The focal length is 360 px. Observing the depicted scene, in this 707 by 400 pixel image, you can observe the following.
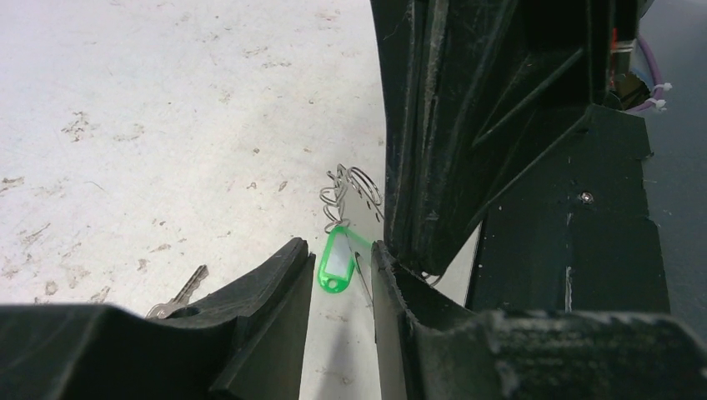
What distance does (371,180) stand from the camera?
297mm

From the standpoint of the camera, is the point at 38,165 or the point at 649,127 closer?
the point at 38,165

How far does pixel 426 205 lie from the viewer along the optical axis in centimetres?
9.8

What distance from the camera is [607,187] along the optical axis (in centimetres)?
30.7

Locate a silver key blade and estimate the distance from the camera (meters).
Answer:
(178,296), 0.234 meters

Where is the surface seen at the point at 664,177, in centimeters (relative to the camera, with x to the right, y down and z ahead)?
(28.0, -2.4, 31.9)

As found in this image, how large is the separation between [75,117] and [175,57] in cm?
11.4

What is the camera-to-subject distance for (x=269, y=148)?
12.22 inches

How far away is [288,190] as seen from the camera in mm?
287

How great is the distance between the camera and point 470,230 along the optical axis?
0.358ft

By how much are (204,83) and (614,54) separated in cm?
33.8

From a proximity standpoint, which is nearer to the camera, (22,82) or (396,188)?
(396,188)

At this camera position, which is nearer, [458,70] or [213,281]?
[458,70]

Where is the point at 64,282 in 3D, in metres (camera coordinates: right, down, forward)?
(-0.189, 0.052, 0.234)

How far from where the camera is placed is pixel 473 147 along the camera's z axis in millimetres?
98

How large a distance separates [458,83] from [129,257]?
248mm

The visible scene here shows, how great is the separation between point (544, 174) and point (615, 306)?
0.383 ft

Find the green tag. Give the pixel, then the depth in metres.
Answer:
(336, 264), 0.253 metres

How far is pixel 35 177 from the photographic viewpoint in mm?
279
